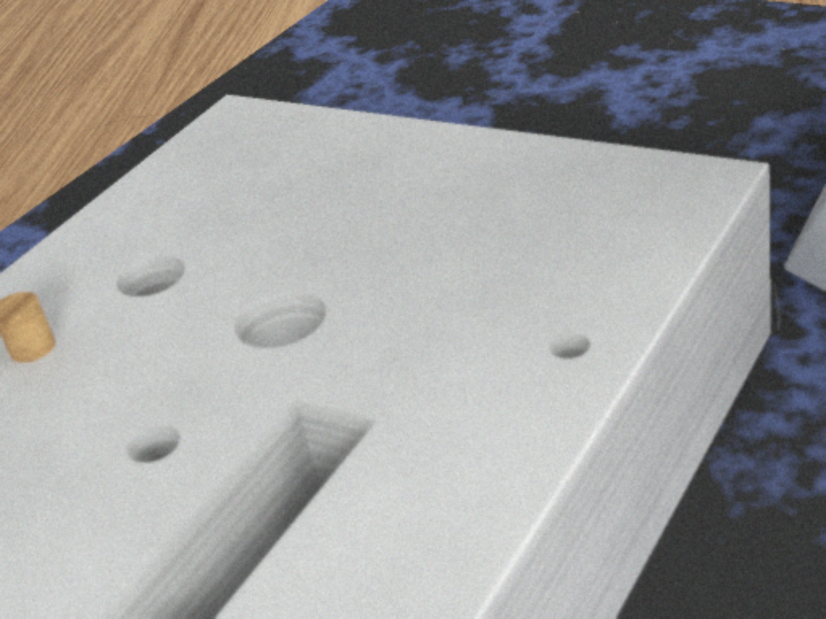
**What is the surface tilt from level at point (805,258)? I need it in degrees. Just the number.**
90

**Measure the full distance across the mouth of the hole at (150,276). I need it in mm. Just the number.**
14

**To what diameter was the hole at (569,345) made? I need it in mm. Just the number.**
7

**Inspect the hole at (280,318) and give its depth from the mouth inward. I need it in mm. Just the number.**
6

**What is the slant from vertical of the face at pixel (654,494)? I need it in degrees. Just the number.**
0

